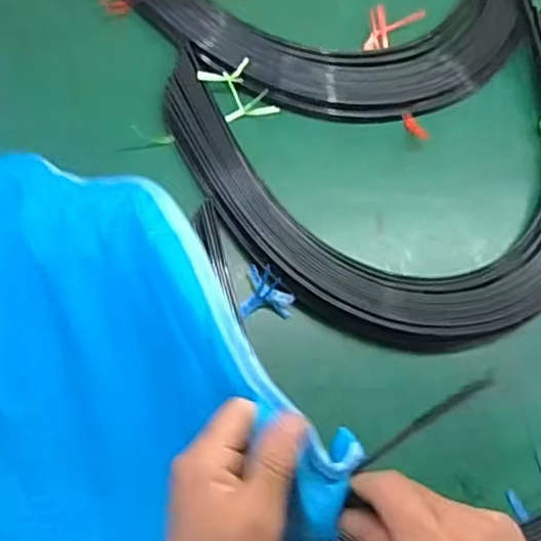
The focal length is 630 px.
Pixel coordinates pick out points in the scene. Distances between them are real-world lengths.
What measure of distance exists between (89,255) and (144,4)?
40.1 centimetres

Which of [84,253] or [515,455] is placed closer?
[84,253]

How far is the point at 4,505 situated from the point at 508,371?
0.51 m

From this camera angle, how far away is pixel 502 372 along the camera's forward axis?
0.70 m

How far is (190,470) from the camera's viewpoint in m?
0.33

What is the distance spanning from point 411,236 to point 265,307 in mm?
194

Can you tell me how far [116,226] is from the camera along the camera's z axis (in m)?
0.50

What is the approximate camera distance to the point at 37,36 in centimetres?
75.2

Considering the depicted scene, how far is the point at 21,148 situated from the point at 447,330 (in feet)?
1.67

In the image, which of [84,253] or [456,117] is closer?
[84,253]

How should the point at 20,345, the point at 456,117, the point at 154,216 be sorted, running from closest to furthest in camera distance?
the point at 154,216
the point at 20,345
the point at 456,117

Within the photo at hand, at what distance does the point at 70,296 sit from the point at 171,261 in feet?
0.40

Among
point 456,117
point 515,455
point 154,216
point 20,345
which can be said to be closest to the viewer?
point 154,216

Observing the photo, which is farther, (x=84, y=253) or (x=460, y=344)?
(x=460, y=344)

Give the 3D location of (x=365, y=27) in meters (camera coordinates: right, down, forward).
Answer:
(0.114, -0.308, 0.828)

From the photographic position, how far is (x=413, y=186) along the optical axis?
76.9 cm

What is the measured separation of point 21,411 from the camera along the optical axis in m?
0.54

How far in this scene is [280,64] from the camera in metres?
0.79

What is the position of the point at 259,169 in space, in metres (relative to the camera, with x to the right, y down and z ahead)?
(-0.017, -0.117, 0.735)

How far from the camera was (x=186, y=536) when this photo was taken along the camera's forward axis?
1.046ft

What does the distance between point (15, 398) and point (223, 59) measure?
1.497 feet

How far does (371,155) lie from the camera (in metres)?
0.77

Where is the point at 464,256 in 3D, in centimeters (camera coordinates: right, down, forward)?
(21.0, -1.6, 74.8)
